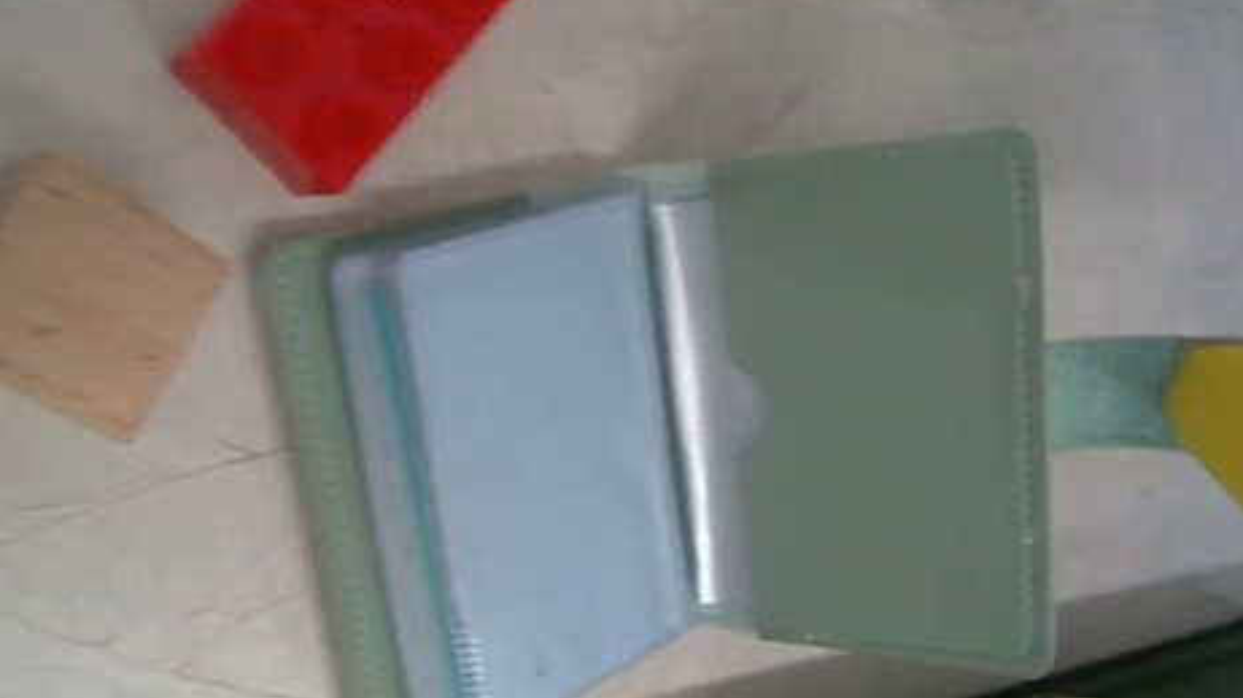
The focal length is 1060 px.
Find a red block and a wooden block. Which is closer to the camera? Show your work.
Red block: pixel (368, 9), depth ≈ 16.9 cm
Wooden block: pixel (79, 297), depth ≈ 14.0 cm
Compare the depths: 14.0 < 16.9
Answer: wooden block
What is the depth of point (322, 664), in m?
0.20
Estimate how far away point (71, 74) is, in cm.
16.5
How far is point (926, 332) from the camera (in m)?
0.19
